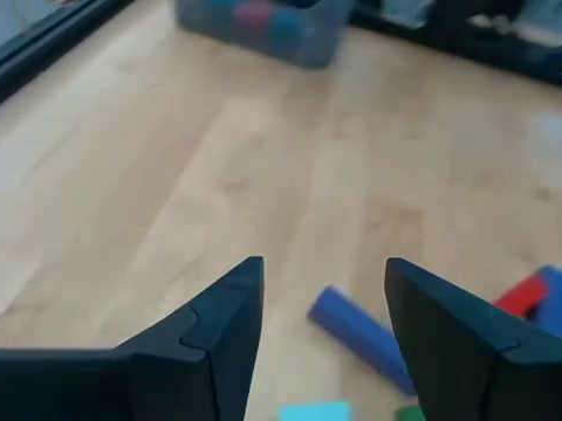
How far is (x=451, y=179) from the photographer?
0.34 meters

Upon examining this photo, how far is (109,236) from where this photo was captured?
0.812 ft

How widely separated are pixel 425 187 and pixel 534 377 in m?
0.29

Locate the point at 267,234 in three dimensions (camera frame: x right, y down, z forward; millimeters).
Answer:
(-9, 17, 268)

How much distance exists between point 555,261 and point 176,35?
41.6cm

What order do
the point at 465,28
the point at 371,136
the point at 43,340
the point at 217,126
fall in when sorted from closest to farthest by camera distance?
the point at 43,340 < the point at 217,126 < the point at 371,136 < the point at 465,28

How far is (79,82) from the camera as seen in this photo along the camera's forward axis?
0.34m

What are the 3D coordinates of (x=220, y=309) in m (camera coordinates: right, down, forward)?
(-0.012, 0.019, 0.074)

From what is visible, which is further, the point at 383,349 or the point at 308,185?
the point at 308,185

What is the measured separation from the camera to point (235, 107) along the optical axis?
34.9cm

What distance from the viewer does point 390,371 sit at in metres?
0.21

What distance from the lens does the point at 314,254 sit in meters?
0.26

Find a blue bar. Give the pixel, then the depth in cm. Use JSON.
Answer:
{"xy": [363, 338], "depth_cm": 21.1}

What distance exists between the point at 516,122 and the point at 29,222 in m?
0.47

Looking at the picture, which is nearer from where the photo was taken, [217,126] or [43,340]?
[43,340]

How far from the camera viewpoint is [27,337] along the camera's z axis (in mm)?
203

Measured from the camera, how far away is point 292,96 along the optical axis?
373 millimetres

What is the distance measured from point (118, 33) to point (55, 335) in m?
0.31
